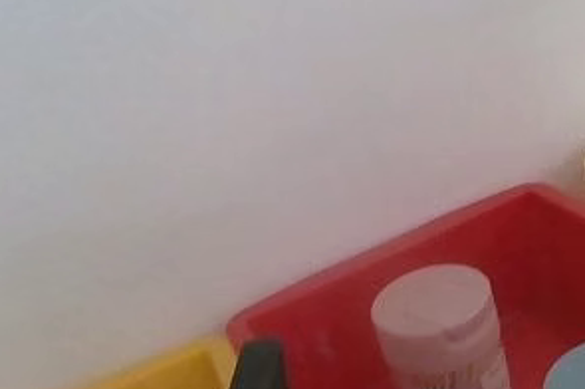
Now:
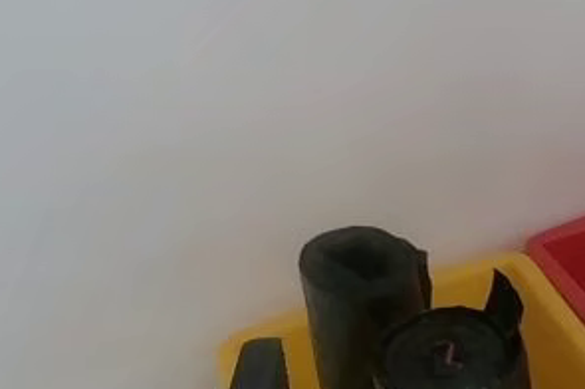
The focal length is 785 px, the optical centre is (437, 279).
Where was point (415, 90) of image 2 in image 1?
[31, 158]
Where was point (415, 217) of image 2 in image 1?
[81, 315]
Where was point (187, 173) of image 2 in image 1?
out of view
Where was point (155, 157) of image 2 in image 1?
out of view
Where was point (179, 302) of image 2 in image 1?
out of view
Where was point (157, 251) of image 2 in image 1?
out of view
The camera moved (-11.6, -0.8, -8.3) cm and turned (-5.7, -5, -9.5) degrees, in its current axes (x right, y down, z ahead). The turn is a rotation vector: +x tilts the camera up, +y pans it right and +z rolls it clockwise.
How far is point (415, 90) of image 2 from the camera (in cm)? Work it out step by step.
In image 1: (31, 158)
Lens distortion: small
With the camera's turn undone = (31, 158) rotated by (5.7, 5, 9.5) degrees = (137, 24)
Disparity in x = 137 − 415 = -278 px
Pixels from centre = 137 − 437 = -300 px
Depth = (focal length × move right − pixels from centre × move ahead) ÷ disparity = (785 × (-11.6) − (-300) × (-8.3)) ÷ (-278) = (-9106 − 2490) ÷ (-278) = -11596 ÷ (-278) = 41.7 cm
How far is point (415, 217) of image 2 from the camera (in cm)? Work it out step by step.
In image 1: (81, 315)
Lens distortion: small
With the camera's turn undone = (81, 315) rotated by (5.7, 5, 9.5) degrees = (165, 185)
Disparity in x = 165 − 415 = -250 px
Pixels from centre = 165 − 437 = -272 px
Depth = (focal length × move right − pixels from centre × move ahead) ÷ disparity = (785 × (-11.6) − (-272) × (-8.3)) ÷ (-250) = (-9106 − 2257.6) ÷ (-250) = -11363.6 ÷ (-250) = 45.5 cm
